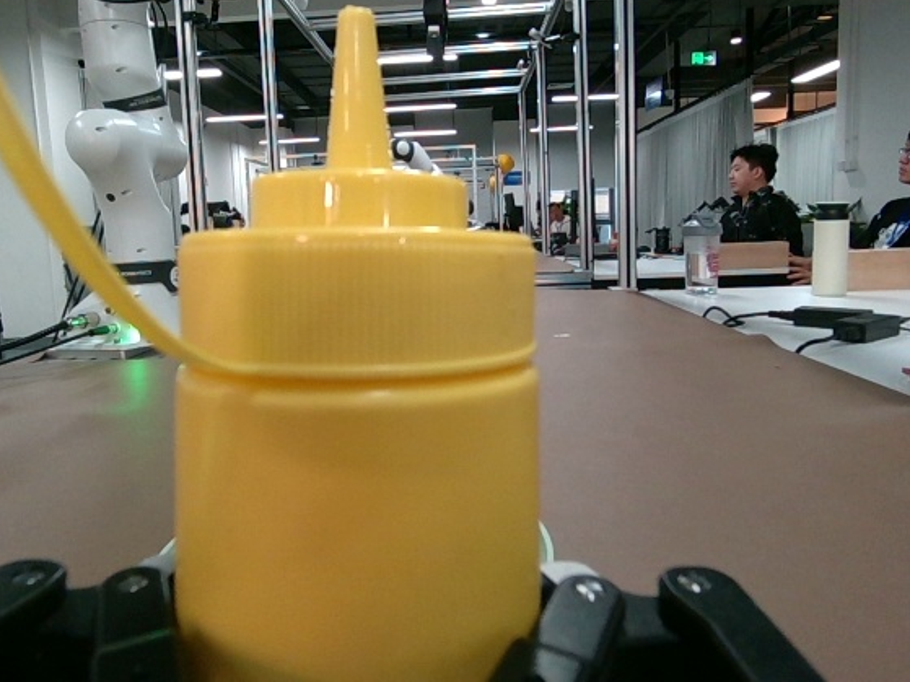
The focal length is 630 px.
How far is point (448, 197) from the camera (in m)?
0.10
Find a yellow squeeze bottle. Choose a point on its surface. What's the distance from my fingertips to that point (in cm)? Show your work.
Where the fingertips would meet: pixel (379, 523), depth ≈ 16.4 cm
Yellow squeeze bottle: pixel (360, 479), depth ≈ 8.0 cm
Ahead = object depth − fingertip depth = 8.0 − 16.4 = -8.4 cm
Right of the fingertips ≈ 0.3 cm
Down from the fingertips ≈ -3.6 cm
Distance = √(ahead² + right² + down²) = √((-8.4)² + 0.3² + (-3.6)²) = 9.1 cm
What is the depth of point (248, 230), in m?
0.08
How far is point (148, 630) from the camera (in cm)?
9.3
